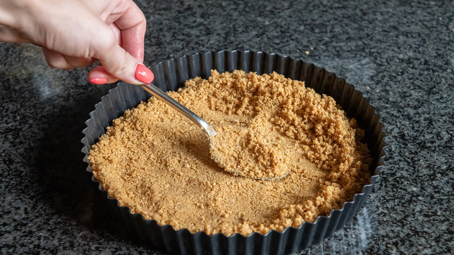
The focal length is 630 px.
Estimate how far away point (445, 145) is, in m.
0.526
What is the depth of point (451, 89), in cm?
58.2
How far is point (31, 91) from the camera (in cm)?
58.2
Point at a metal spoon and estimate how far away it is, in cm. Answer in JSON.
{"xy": [198, 123], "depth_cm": 50.5}
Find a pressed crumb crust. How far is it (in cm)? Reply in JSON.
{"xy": [214, 194], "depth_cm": 46.4}
